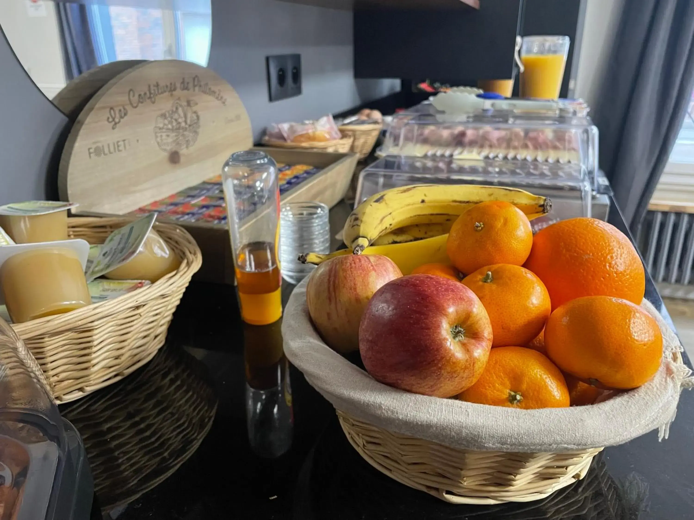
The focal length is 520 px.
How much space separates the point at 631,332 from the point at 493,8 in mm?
1370

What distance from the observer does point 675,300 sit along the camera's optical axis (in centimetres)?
229

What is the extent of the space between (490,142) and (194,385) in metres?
0.79

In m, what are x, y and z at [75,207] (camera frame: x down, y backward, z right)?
(-0.07, -0.67, -0.35)

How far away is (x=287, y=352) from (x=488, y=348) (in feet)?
0.54

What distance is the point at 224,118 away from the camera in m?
1.11

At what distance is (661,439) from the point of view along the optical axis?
47 centimetres

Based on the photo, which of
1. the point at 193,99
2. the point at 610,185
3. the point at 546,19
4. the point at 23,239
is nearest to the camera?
the point at 23,239

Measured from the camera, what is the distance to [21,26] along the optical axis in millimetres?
686

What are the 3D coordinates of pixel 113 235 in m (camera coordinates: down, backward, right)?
(-0.03, -0.64, -0.29)

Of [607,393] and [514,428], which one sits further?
[607,393]

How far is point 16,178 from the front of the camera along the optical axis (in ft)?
2.36

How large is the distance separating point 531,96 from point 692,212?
3.30 ft

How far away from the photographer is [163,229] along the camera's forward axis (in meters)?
0.70

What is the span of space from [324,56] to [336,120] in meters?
0.19

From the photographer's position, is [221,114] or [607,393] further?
[221,114]

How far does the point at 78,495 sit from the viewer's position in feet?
1.26

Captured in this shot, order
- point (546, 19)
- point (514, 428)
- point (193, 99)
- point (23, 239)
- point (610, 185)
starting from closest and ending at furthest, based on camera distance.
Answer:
1. point (514, 428)
2. point (23, 239)
3. point (193, 99)
4. point (546, 19)
5. point (610, 185)

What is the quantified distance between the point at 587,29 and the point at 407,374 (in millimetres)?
2288

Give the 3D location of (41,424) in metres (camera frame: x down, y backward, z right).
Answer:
(0.12, -0.38, -0.22)

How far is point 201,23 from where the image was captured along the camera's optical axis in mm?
1013

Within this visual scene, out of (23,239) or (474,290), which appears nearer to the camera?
(474,290)

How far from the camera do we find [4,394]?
1.16 feet
